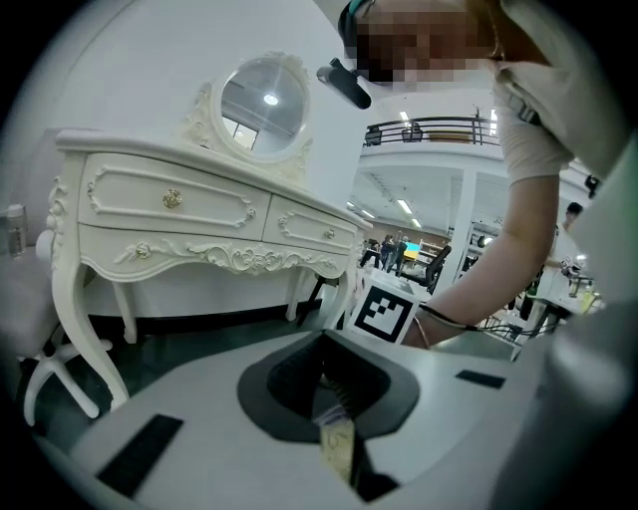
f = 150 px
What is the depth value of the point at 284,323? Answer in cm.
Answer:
99.3 cm
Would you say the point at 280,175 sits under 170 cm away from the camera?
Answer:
yes
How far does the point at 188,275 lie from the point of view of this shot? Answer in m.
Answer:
0.582 m
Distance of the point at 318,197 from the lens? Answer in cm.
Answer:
41.7 cm
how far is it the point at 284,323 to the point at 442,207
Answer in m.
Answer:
5.164 m
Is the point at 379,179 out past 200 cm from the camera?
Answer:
yes
